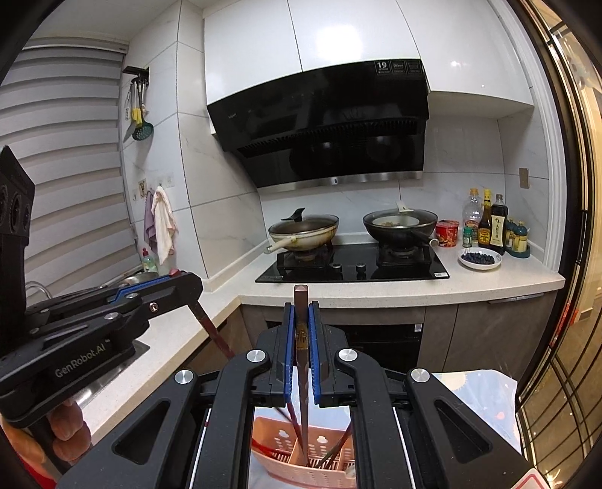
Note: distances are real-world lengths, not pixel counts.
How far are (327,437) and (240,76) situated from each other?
3.821 ft

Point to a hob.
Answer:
[353, 263]

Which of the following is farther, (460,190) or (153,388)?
(460,190)

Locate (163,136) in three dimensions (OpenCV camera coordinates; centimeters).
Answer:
(-57.4, -48.2, 75.1)

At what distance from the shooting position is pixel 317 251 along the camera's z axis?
109.2 centimetres

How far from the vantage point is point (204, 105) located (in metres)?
0.84

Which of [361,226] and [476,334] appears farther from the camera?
[361,226]

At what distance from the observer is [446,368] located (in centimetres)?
72.7

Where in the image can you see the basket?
[299, 470]

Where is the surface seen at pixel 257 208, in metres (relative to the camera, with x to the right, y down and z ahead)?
(-0.261, -0.259, 1.327)

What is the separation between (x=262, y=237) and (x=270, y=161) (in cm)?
45.9

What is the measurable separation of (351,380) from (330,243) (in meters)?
1.09

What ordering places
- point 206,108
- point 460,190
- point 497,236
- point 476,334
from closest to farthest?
1. point 476,334
2. point 497,236
3. point 206,108
4. point 460,190

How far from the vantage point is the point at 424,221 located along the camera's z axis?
2.701 ft

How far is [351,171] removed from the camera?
1087mm

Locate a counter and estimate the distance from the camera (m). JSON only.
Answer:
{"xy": [414, 291], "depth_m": 0.686}

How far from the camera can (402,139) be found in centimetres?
88.3

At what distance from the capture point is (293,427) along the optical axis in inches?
10.17

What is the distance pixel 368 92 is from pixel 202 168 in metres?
0.72

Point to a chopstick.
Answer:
(211, 327)

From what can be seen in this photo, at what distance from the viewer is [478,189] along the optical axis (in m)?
0.96
